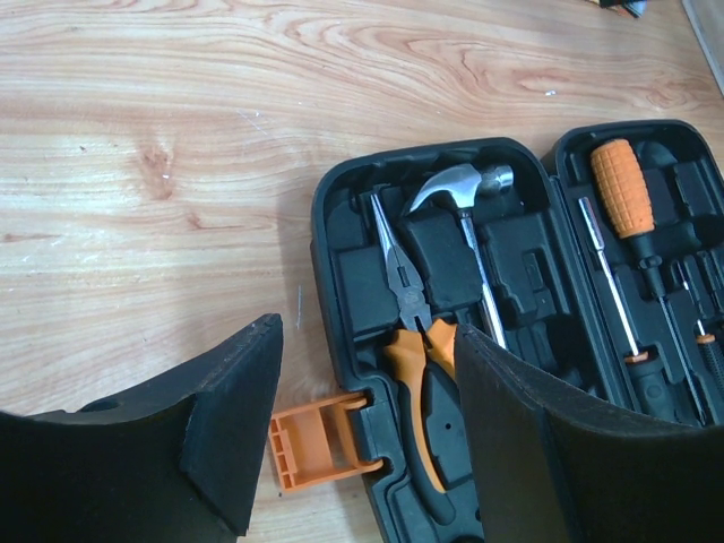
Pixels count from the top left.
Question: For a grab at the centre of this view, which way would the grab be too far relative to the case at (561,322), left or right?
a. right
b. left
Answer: b

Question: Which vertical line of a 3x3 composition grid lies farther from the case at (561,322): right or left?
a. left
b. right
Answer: a

